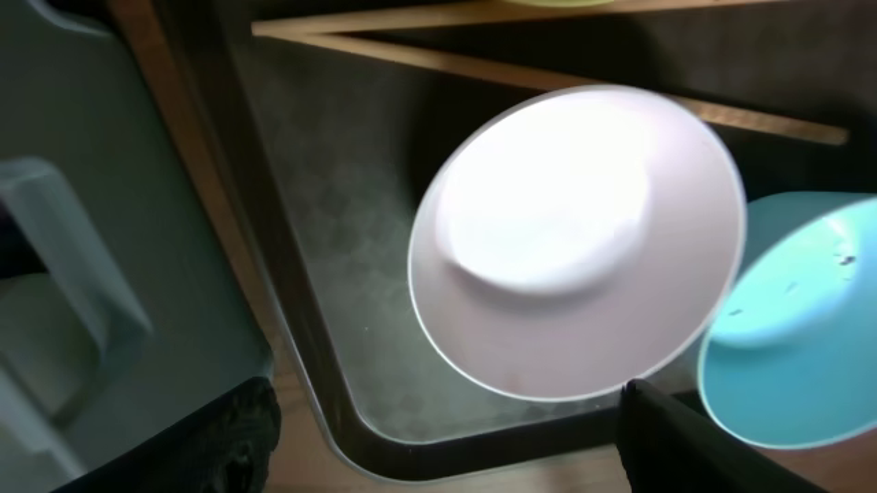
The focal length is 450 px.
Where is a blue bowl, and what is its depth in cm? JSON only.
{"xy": [787, 364], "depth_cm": 22.8}
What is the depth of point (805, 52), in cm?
17.9
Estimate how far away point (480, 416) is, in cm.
23.8
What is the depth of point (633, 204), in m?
0.193
